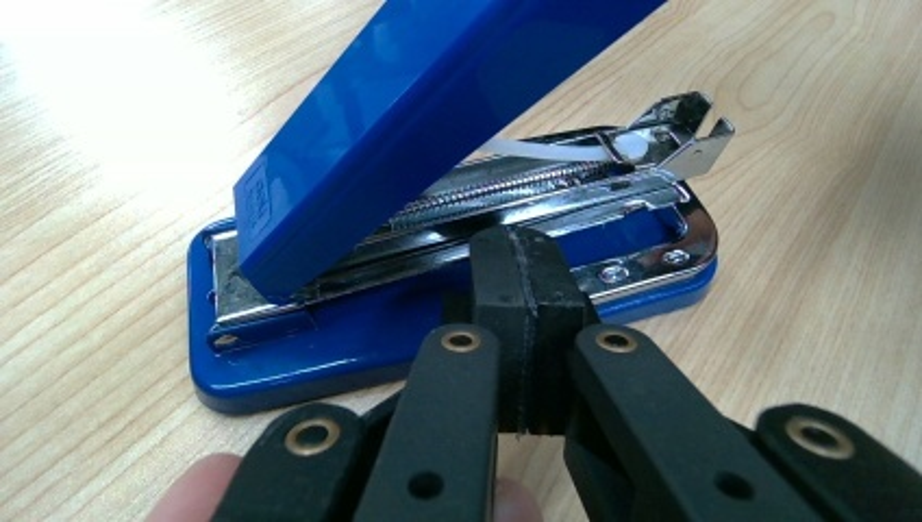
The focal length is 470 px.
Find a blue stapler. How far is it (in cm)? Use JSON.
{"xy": [340, 209], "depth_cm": 8.0}
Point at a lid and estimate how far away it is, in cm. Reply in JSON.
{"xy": [449, 64], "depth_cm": 6.4}
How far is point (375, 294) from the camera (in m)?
0.110
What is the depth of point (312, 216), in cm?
8.0
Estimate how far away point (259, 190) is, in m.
0.093
